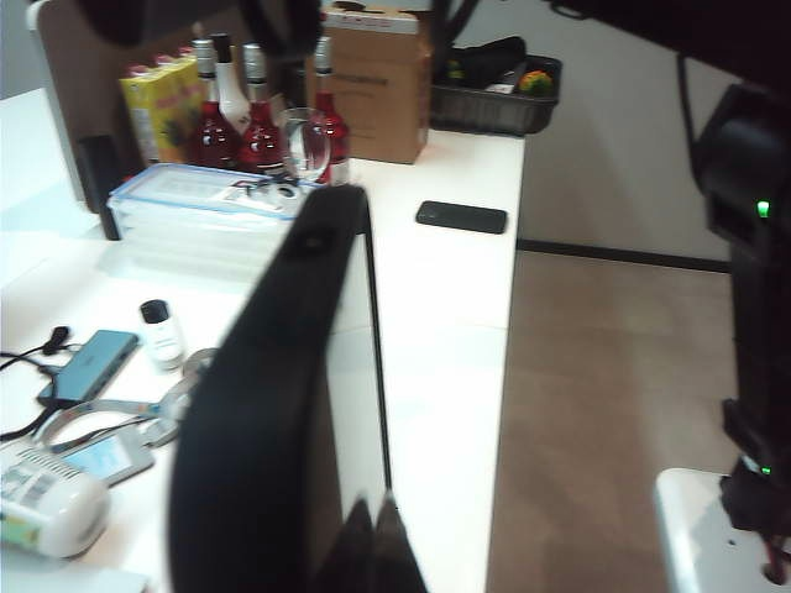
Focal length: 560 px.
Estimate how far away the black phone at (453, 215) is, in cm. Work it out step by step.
Real span ~ 16.4 cm
Opposite edges: (417, 210), (506, 223)
Span in pixels = sqrt((506 - 417)**2 + (223 - 210)**2) = 90 px
Distance = focal length * real span / span in pixels = 560 * 16.4 / 90 = 102.0 cm
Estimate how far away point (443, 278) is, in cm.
86.7
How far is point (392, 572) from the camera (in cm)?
8.0
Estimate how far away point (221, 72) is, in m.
0.951
